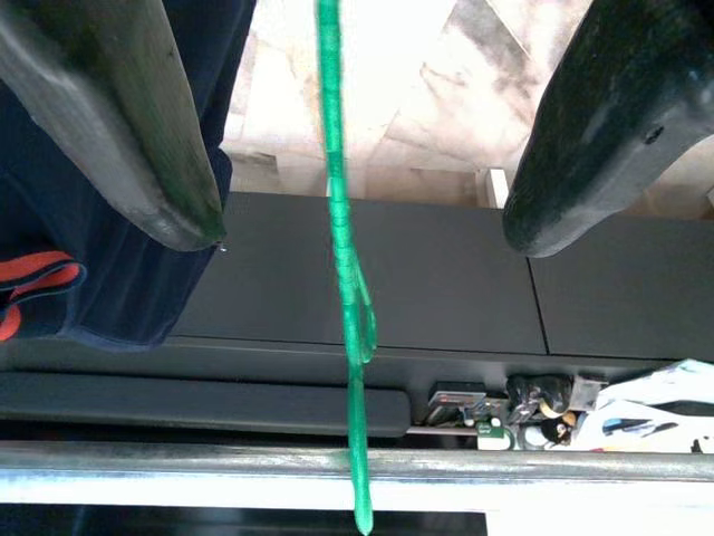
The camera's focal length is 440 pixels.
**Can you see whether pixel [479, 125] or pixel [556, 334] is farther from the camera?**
Pixel [479, 125]

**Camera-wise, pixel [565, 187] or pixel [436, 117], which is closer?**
Pixel [565, 187]

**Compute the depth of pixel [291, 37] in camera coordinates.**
86.9 cm

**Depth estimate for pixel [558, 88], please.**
7.6 cm

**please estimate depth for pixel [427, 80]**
94.2 cm

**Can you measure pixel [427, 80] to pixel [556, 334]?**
56.9 cm

